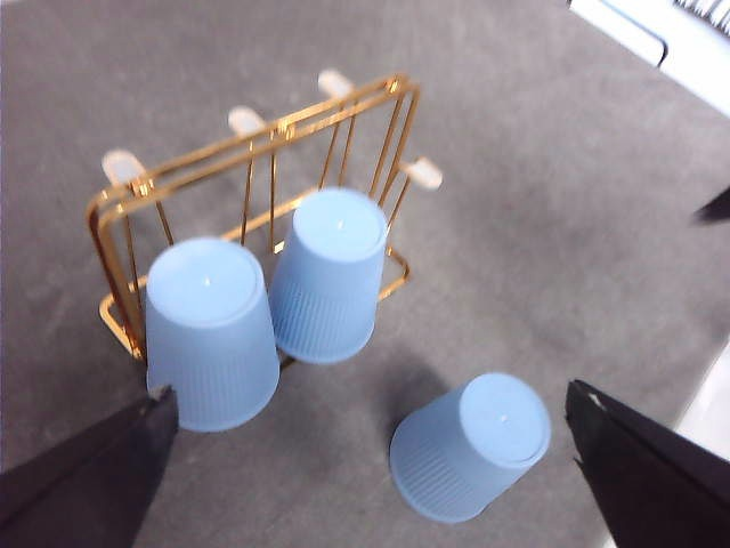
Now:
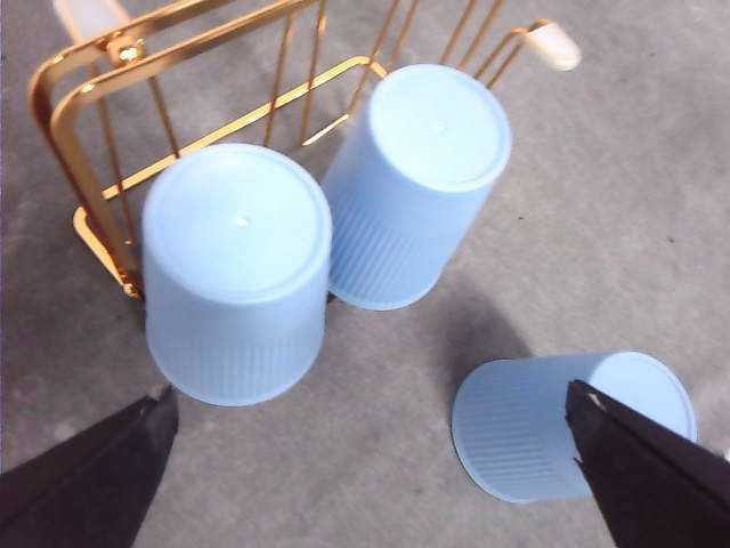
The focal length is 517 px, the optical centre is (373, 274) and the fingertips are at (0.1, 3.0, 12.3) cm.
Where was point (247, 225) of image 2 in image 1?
[210, 281]
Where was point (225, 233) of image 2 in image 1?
[196, 286]
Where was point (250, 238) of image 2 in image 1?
[211, 288]
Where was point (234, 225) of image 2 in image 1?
[202, 281]
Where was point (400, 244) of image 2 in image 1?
[324, 303]
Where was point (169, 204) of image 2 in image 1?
[162, 270]
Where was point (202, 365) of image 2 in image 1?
[183, 391]
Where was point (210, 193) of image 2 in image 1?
[189, 264]
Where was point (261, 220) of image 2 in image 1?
[219, 278]
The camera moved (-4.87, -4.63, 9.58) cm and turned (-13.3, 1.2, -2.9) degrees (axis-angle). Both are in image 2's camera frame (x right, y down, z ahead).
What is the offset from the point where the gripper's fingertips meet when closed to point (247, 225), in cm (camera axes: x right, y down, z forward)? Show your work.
Match in image 1: (210, 281)
Lens distortion: small
With the camera's turn undone = (210, 281) rotated by (13.3, -1.2, 2.9) degrees = (196, 150)
Disparity in y = 150 - 225 = -75 px
Pixels from centre = 150 - 274 = -124 px
Depth = (focal length * move down - pixels from centre * move ahead) / disparity = (517 * (-4.63) - (-124) * 9.58) / (-75) = (-2393.71 - (-1187.92)) / (-75) = -1205.79 / (-75) = 16.1 cm
Right of the camera = (x - centre x) * depth / focal length = (247 - 373) * 16.1 / 517 = -3.9 cm
Down from the camera = (y - centre y) * depth / focal length = (225 - 274) * 16.1 / 517 = -1.5 cm
From the fingertips = (right, down, depth) - fingertips = (-3.9, -1.5, 16.1) - (0.1, 3.0, 12.3) = (-4.0, -4.5, 3.8) cm
Between the fingers? no
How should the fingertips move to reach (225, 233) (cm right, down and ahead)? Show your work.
Match in image 1: (196, 286)
Lens distortion: small
With the camera's turn undone = (196, 286) rotated by (13.3, -1.2, 2.9) degrees = (182, 154)
Disparity in y = 154 - 233 = -79 px
Pixels from centre = 154 - 274 = -120 px
Depth = (focal length * move down - pixels from centre * move ahead) / disparity = (517 * (-4.63) - (-120) * 9.58) / (-79) = (-2393.71 - (-1149.6)) / (-79) = -1244.11 / (-79) = 15.7 cm
Right of the camera = (x - centre x) * depth / focal length = (225 - 373) * 15.7 / 517 = -4.5 cm
Down from the camera = (y - centre y) * depth / focal length = (233 - 274) * 15.7 / 517 = -1.2 cm
From the fingertips = (right, down, depth) - fingertips = (-4.5, -1.2, 15.7) - (0.1, 3.0, 12.3) = (-4.6, -4.2, 3.4) cm
Between the fingers? no
